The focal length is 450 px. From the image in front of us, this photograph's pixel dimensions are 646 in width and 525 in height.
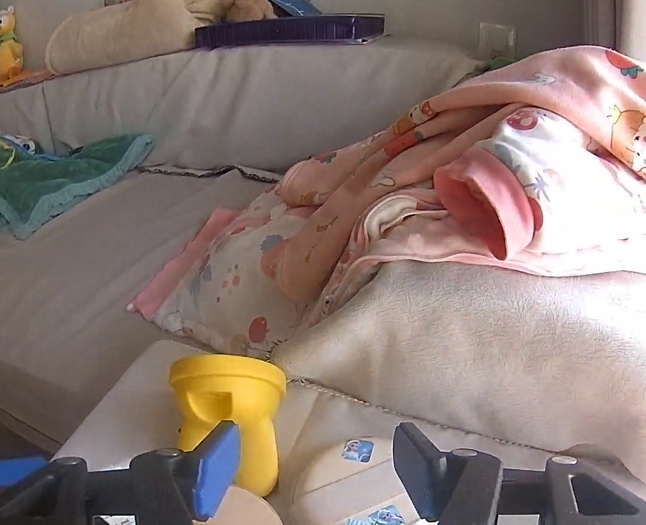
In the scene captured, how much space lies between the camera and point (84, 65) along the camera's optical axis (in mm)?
946

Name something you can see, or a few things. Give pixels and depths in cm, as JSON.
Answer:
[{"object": "sofa armrest", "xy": [492, 359], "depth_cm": 27.6}]

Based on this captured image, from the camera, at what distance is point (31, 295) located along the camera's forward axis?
2.049ft

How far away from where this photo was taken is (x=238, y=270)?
19.95 inches

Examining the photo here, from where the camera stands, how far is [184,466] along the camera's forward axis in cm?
9.0

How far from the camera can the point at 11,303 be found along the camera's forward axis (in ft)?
2.019

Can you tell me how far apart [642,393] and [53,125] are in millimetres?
1364

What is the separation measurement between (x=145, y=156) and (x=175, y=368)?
0.820m

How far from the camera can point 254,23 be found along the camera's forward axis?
2.652 ft

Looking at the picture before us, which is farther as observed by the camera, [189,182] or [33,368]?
[189,182]

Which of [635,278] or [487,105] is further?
[487,105]

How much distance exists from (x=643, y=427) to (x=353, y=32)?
2.482ft

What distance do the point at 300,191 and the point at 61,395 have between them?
399 millimetres

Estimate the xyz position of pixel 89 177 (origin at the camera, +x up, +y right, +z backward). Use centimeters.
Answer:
(19.7, -50.3, -88.4)

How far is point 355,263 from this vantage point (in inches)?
12.45

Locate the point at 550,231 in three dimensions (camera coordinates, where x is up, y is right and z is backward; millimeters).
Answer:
(21, 128, -235)

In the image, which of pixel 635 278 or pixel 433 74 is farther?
pixel 433 74

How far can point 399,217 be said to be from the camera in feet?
1.015
